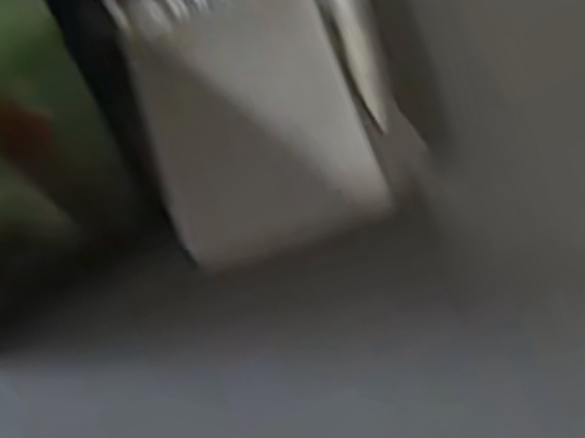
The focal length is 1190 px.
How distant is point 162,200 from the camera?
1.258 feet

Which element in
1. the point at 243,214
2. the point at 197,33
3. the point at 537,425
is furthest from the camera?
the point at 197,33

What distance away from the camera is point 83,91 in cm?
34.3

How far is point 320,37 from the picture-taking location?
0.418 m

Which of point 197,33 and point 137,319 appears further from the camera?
point 197,33

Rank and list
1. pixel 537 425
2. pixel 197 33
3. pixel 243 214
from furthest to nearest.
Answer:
pixel 197 33
pixel 243 214
pixel 537 425

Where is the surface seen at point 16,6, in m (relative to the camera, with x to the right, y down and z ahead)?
(-0.071, -0.055, 0.315)

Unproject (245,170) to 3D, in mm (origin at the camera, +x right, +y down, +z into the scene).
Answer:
(-15, -16, 390)

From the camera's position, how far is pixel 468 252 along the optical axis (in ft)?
1.235

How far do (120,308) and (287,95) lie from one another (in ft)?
0.307

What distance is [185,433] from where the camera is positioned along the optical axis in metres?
0.351

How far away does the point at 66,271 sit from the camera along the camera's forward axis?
36.9cm

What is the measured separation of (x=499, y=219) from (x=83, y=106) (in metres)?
0.135

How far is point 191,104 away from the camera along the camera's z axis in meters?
0.406

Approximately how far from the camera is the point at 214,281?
0.372 metres

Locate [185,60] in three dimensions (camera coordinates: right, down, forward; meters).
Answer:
(-0.037, -0.055, 0.416)

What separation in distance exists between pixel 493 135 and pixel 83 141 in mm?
138

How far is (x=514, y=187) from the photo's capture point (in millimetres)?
391

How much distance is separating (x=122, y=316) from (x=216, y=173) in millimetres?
56

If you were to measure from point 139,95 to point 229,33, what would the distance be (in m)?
0.040

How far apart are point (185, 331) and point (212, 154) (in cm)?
6.3

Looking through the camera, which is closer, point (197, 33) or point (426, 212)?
point (426, 212)
